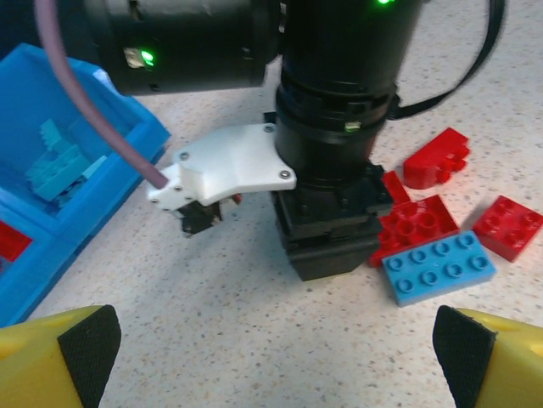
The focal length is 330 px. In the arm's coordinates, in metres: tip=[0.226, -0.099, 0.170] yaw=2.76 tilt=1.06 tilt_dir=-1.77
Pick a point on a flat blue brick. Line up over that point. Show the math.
Flat blue brick: at (437, 268)
Going straight down, the gripper lands at: (349, 373)
Gap right in the picture ≈ 0.066 m
Gap up in the picture ≈ 0.060 m
Picture right, in the arm's axes = (cos(yaw), sin(yaw)) = (cos(2.76), sin(2.76)) = (-0.928, 0.372)
Picture up, in the arm's axes = (-sin(yaw), cos(yaw)) = (-0.372, -0.928)
Move = gap right × picture right + gap up × picture up = 0.066 × (-0.928, 0.372) + 0.060 × (-0.372, -0.928) = (-0.084, -0.031) m
Target = tip + move = (0.226, -0.099) + (-0.084, -0.031) = (0.142, -0.130) m
Length of the move = √((-0.084)² + (-0.031)²) = 0.090 m
Already lined up (within 0.02 m)? 0.090 ≥ 0.02, so no
